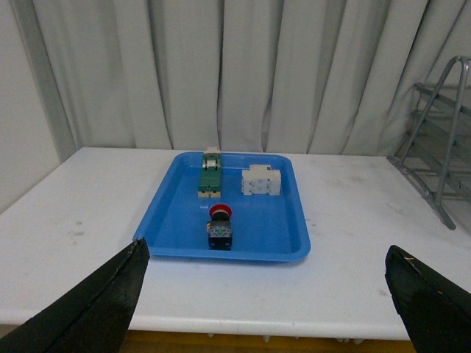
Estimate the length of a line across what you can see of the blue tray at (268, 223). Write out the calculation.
Actual size: about 26.2 cm
Edge pixels: (151, 202), (302, 209)
Apparent size = sqrt((302 - 151)^2 + (209 - 202)^2) = 151 px
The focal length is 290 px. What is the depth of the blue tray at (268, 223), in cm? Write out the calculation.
Depth = focal length * actual size / apparent size = 290 * 26.2 / 151 = 50.3 cm
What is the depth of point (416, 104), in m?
0.668
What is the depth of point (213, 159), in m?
0.653
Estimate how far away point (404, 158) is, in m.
0.693
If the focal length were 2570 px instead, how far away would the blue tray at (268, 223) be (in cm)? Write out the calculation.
Depth = focal length * actual size / apparent size = 2570 * 26.2 / 151 = 445.9 cm
